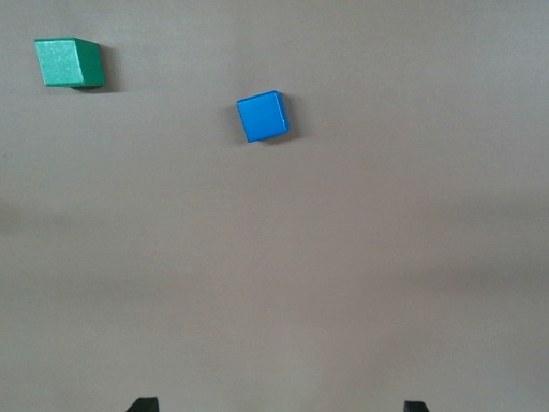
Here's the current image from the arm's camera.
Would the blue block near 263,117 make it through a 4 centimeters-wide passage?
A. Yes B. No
B
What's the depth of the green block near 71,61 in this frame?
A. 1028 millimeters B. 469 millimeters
B
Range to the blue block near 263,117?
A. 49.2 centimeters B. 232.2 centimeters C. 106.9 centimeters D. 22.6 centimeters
A
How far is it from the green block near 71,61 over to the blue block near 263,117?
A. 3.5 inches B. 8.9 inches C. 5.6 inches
B
